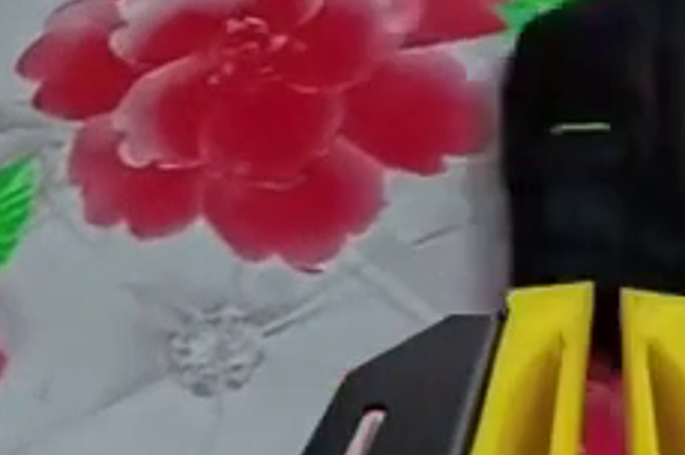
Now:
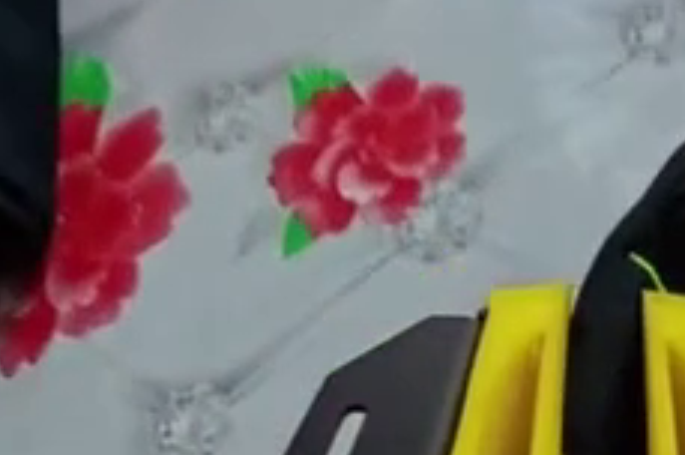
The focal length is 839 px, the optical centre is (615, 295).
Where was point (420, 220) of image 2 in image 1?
out of view
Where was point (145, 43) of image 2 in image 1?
out of view
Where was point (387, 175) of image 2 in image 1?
out of view
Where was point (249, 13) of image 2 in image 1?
out of view
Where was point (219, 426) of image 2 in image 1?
out of view
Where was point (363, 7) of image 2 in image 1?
out of view
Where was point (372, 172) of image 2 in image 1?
out of view
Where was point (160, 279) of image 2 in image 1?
out of view
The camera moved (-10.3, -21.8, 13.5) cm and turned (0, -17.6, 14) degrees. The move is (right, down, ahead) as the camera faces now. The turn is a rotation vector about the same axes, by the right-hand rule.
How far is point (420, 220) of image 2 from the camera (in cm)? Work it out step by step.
Same point in image 1: out of view, so can't triangulate
Depth by eye: about 28.9 cm
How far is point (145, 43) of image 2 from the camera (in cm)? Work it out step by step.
Same point in image 1: out of view, so can't triangulate
Depth by eye: about 35.5 cm
